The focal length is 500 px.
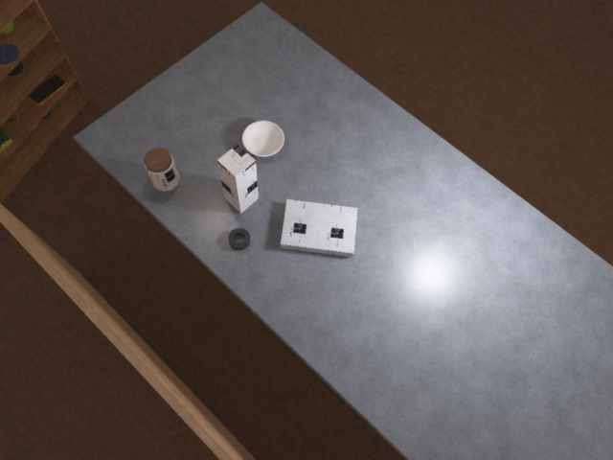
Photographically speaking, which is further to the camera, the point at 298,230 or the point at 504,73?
the point at 504,73

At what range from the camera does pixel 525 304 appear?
1398mm

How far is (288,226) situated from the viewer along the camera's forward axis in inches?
55.80

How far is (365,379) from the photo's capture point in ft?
4.241

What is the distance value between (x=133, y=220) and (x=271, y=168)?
0.943m

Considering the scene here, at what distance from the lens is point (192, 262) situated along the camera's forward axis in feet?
6.983

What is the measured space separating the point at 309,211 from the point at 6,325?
1390mm

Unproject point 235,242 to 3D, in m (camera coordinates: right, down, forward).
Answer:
(-0.201, 0.036, 1.401)

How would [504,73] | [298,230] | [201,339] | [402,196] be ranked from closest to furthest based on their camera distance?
[298,230]
[402,196]
[201,339]
[504,73]

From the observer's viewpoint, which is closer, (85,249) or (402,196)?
(402,196)

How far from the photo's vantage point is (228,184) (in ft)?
4.427

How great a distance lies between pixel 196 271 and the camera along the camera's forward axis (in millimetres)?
2113

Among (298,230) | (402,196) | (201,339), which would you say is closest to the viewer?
(298,230)

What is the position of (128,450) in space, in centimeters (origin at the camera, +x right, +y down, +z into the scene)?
(-65.3, 81.1, 182.8)

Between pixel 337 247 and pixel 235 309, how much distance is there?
2.659 feet

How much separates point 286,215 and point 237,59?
61.5cm

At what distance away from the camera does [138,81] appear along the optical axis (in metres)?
2.485

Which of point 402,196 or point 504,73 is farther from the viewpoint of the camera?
point 504,73

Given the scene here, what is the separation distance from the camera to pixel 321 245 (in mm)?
1400

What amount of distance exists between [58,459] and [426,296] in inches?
57.18

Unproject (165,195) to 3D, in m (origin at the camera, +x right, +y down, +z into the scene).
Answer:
(-0.417, -0.103, 1.469)

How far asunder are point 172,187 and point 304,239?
1.375ft

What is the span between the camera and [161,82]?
1.628 m
